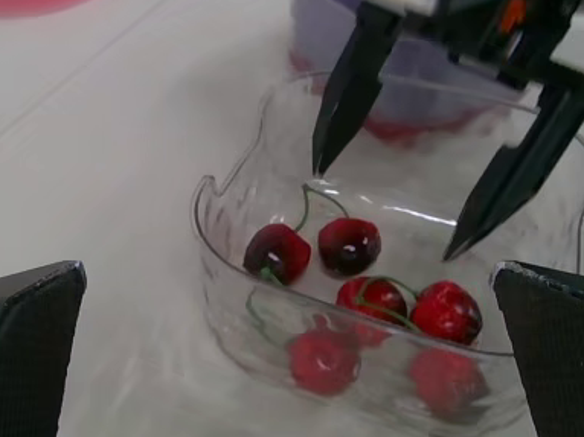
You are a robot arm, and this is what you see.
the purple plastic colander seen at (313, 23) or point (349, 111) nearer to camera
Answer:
point (349, 111)
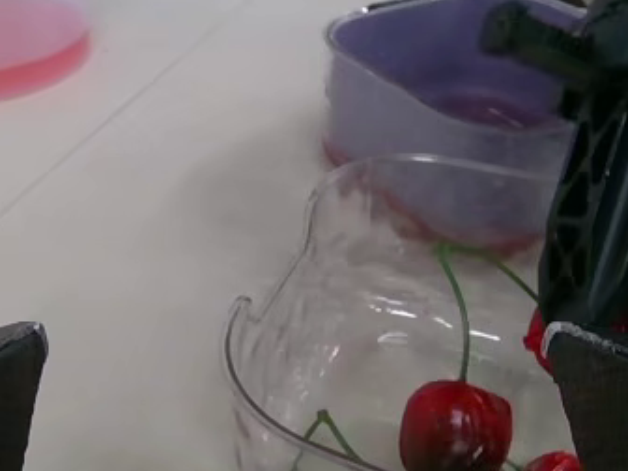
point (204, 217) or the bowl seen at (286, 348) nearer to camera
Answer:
the bowl seen at (286, 348)
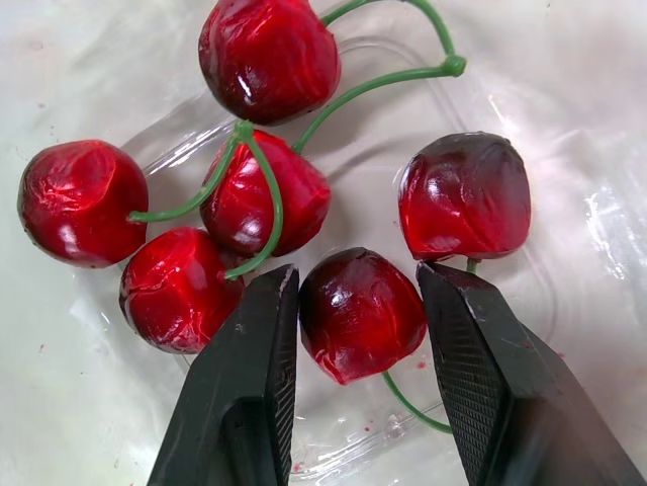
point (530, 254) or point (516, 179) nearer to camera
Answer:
point (516, 179)
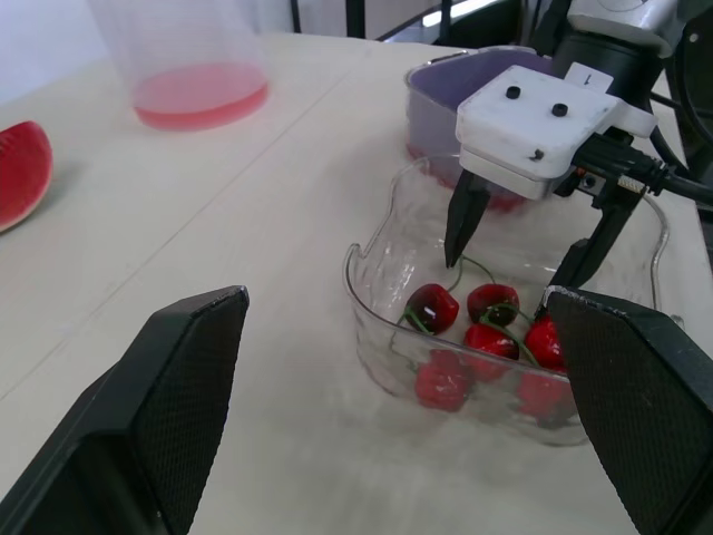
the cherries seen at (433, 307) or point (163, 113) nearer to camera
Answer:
the cherries seen at (433, 307)
